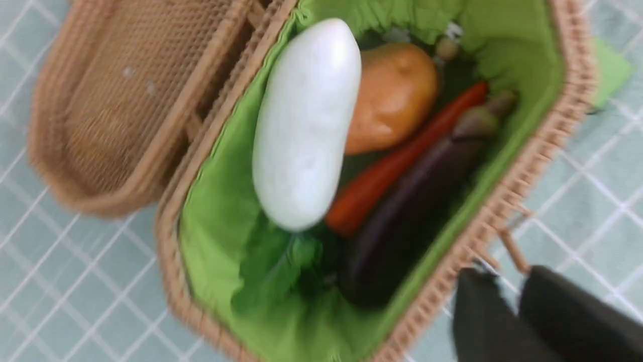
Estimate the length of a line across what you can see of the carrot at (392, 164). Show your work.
Real span: about 13.6 cm
Opposite edges: (330, 227), (472, 86)
Span in the image = sqrt((472 - 330)^2 + (227 - 86)^2) = 200 px
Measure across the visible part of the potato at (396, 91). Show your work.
Real span: about 6.8 cm
Opposite edges: (387, 148), (404, 43)
Span in the image = sqrt((404 - 387)^2 + (148 - 43)^2) = 106 px
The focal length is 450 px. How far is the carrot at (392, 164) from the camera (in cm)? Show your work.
Depth = focal length * real span / span in the image = 450 * 13.6 / 200 = 30.6 cm
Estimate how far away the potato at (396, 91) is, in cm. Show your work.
Depth = focal length * real span / span in the image = 450 * 6.8 / 106 = 28.9 cm
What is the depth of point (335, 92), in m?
0.242
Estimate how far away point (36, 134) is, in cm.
35.4
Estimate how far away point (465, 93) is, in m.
0.299
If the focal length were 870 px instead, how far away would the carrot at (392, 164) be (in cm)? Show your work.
Depth = focal length * real span / span in the image = 870 * 13.6 / 200 = 59.2 cm
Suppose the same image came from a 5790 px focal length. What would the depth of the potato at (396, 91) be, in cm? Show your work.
Depth = focal length * real span / span in the image = 5790 * 6.8 / 106 = 371.4 cm
